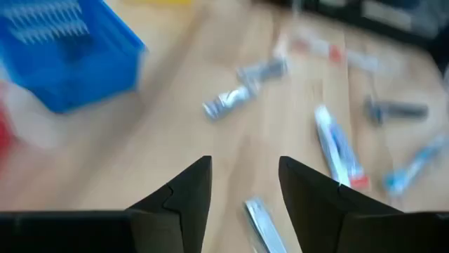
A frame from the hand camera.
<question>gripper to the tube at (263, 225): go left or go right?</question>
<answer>Right</answer>
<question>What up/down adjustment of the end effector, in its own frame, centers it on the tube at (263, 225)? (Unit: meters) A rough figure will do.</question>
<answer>Down: 0.09 m</answer>
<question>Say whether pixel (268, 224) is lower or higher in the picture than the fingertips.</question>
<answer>Lower</answer>
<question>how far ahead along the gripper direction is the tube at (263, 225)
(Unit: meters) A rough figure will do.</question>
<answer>0.06 m</answer>
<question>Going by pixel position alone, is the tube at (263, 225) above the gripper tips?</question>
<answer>No</answer>
